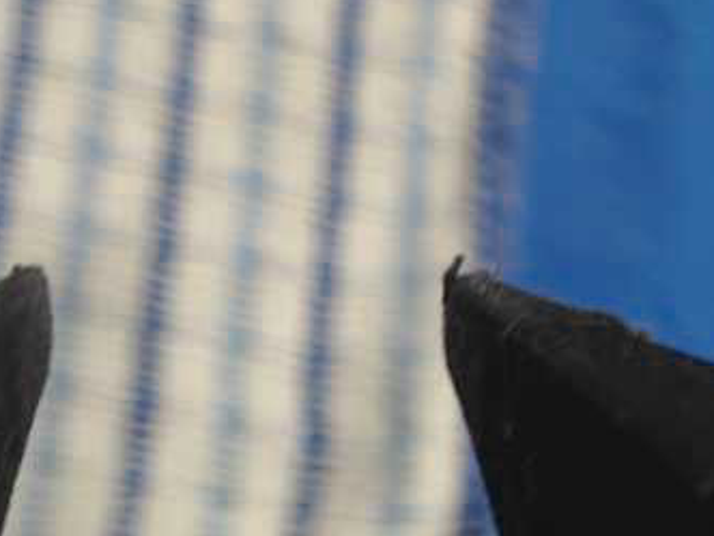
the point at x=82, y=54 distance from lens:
224 mm.
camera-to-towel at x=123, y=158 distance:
222 mm.
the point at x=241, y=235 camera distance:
225 mm.
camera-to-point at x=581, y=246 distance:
239 mm.
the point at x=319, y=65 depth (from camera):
235 mm.
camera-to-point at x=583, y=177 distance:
242 mm.
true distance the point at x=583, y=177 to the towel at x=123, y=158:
79 mm.
